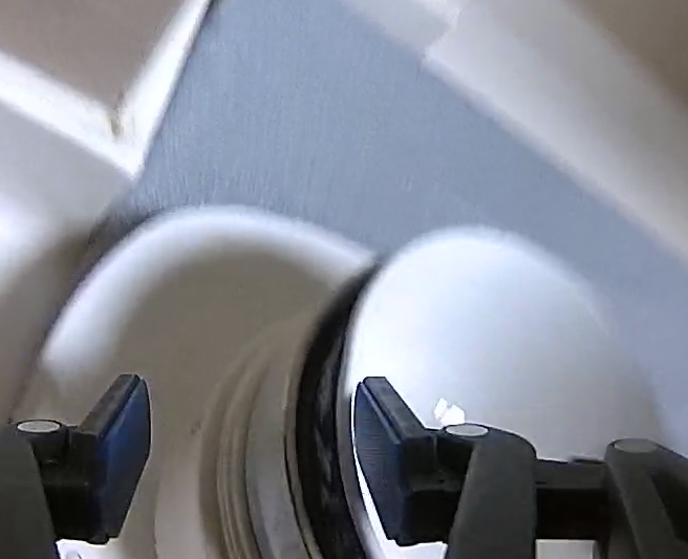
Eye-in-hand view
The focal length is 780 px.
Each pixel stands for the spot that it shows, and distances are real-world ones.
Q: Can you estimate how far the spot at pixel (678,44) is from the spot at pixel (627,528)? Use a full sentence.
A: The spot at pixel (627,528) and the spot at pixel (678,44) are 0.631 meters apart.
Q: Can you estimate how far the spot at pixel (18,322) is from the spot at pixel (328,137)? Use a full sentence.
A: The spot at pixel (328,137) and the spot at pixel (18,322) are 0.186 meters apart.
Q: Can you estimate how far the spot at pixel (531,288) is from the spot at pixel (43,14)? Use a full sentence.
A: The spot at pixel (43,14) and the spot at pixel (531,288) are 0.162 meters apart.
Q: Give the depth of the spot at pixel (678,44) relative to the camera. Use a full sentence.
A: In this image, the depth of the spot at pixel (678,44) is roughly 0.607 meters.
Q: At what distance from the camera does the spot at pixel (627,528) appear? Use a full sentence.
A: The range from the camera to the spot at pixel (627,528) is 0.080 meters.
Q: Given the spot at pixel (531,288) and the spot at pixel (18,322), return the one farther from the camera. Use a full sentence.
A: From the camera's viewpoint, the farther of the spot at pixel (531,288) and the spot at pixel (18,322) is the spot at pixel (18,322).
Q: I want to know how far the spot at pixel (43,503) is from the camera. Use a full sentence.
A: The spot at pixel (43,503) is at a depth of 0.080 meters.
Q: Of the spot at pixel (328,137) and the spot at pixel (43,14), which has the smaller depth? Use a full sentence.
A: Out of the spot at pixel (328,137) and the spot at pixel (43,14), closest to the camera is the spot at pixel (43,14).
